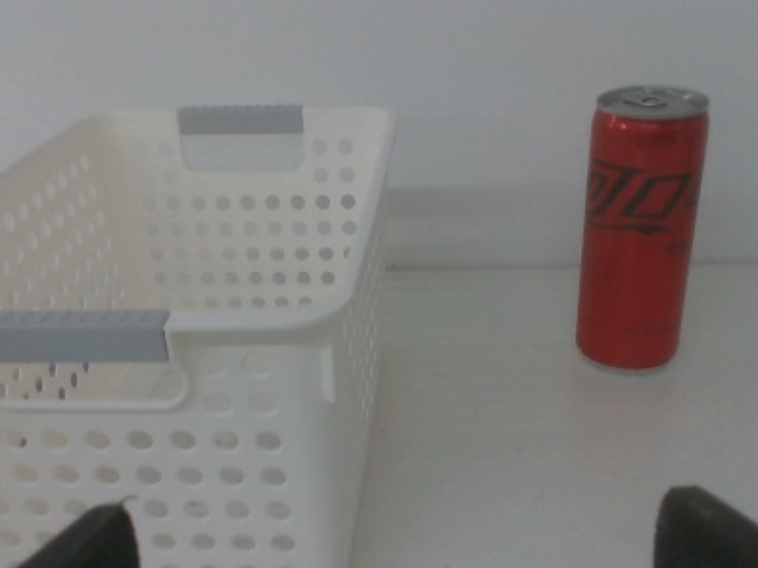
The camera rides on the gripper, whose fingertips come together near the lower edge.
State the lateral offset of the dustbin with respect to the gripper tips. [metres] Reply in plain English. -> Maybe 0.072 meters to the left.
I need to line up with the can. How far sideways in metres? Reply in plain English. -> Around 0.132 meters to the right.
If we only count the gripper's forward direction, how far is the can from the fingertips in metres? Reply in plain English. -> The can: 0.325 meters.
